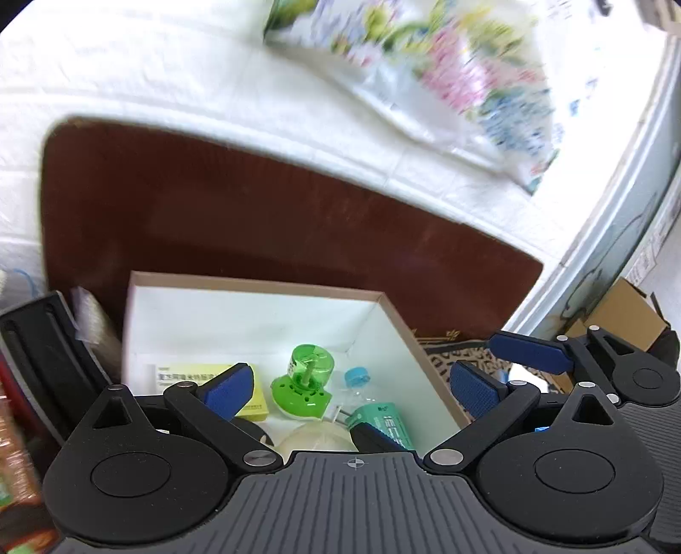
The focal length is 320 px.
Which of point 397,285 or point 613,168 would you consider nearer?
point 397,285

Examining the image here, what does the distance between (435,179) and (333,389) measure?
0.992 feet

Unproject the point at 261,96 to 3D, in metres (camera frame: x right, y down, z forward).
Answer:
(-0.081, -0.171, 0.237)

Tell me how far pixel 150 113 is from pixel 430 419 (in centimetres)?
40.8

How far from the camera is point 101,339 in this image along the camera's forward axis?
0.751 feet

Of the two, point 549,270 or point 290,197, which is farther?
point 549,270

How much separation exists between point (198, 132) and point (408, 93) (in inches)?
7.99

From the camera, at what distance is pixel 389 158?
34.0 cm

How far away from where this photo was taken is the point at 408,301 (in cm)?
48.4

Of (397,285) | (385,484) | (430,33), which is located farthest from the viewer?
(397,285)

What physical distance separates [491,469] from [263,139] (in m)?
0.30

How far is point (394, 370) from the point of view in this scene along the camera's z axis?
38.0 centimetres

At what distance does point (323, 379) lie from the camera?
32.4 cm

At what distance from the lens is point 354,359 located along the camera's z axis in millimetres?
448

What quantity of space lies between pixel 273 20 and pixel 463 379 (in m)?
0.26

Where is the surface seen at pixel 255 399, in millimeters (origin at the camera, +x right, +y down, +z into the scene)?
(-103, 116, 315)

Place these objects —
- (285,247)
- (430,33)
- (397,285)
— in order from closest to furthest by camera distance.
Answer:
(430,33) → (285,247) → (397,285)

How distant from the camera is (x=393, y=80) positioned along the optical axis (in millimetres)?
260

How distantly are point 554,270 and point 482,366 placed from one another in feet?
1.38

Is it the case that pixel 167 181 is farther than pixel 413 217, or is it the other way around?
pixel 413 217

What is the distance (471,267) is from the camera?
1.642 feet

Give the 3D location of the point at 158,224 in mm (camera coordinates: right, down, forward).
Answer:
(-180, -61, 252)

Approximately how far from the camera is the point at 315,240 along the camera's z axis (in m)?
0.34
